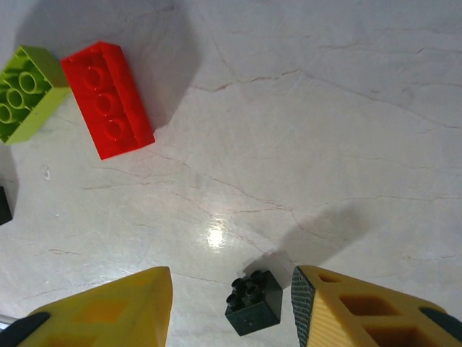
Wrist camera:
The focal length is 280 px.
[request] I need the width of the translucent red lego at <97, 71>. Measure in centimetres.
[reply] 3.6
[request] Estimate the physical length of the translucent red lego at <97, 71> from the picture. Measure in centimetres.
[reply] 6.4
